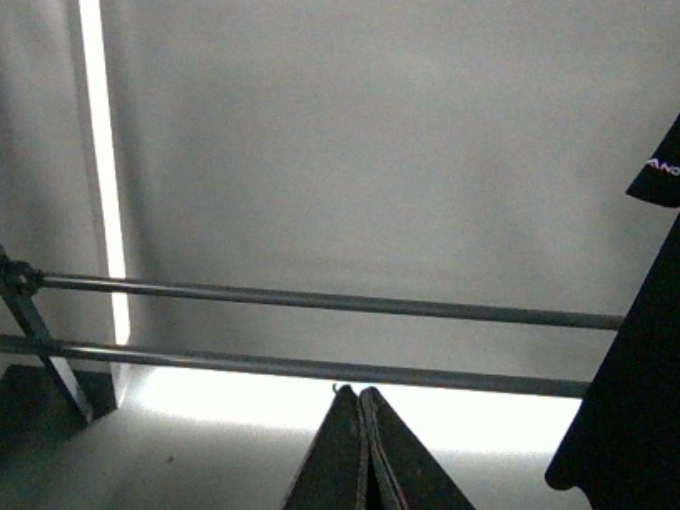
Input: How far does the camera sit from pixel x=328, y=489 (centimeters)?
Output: 7.5
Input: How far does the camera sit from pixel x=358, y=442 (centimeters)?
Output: 8.4
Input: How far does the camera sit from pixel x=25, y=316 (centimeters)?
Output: 113.4
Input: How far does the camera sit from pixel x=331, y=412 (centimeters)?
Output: 9.0
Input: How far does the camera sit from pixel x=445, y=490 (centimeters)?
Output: 7.7
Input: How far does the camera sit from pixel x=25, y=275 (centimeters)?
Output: 107.0
